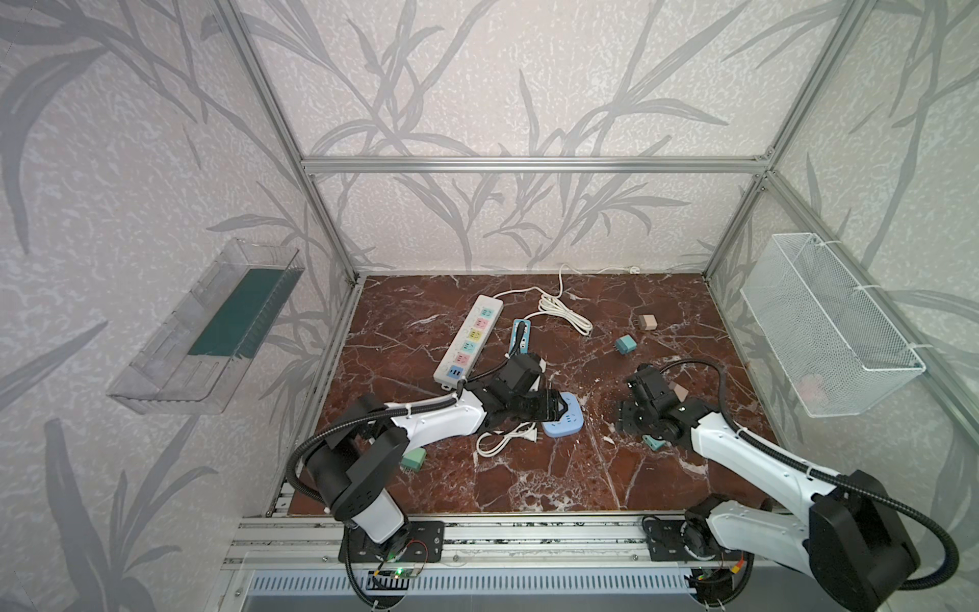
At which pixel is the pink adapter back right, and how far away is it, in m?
(647, 321), 1.090 m
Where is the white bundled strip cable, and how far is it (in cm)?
(550, 304), 112.3 cm
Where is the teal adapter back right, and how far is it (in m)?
(625, 344), 1.042 m
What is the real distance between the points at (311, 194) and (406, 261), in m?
0.343
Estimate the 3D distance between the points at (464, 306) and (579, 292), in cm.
37.0
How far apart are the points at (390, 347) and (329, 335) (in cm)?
23.2
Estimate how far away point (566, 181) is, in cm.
104.1
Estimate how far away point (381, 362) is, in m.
1.035
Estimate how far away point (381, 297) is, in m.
1.195
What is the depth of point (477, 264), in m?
1.274
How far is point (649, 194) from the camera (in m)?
1.073
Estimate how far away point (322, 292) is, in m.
1.125
